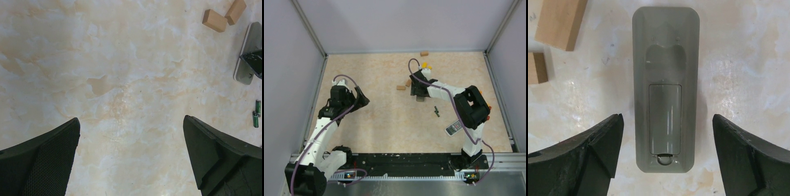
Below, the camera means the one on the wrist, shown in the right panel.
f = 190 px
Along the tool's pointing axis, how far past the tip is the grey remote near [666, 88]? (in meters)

0.014m

